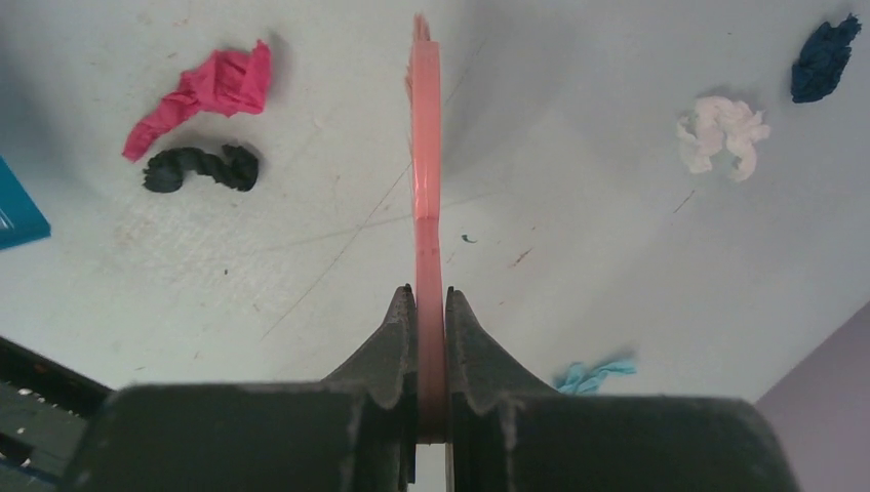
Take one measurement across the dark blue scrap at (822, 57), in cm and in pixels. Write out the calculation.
Actual size: about 3.1 cm
Edges: (803, 48), (843, 68)
Apparent size = sqrt((843 - 803)^2 + (68 - 48)^2) = 45 px
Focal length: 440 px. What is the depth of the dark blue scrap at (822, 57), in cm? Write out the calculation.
Depth = focal length * actual size / apparent size = 440 * 3.1 / 45 = 30.3 cm
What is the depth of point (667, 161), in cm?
33.8
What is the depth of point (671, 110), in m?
0.32
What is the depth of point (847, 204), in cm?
38.6
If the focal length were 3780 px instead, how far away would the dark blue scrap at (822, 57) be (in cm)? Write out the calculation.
Depth = focal length * actual size / apparent size = 3780 * 3.1 / 45 = 260.4 cm
